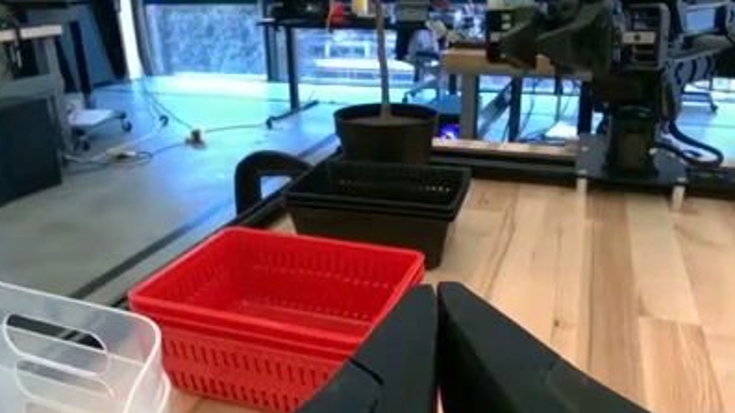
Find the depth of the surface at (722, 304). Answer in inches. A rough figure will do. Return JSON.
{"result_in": 18}
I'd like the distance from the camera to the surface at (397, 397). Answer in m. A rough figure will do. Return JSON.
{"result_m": 0.06}
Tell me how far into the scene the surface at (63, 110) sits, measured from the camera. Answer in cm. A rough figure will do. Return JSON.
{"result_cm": 356}
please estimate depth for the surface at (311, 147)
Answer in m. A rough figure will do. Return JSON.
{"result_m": 3.82}
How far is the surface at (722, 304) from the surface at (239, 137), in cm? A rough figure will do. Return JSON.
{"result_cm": 395}
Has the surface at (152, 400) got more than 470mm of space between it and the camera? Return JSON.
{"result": false}
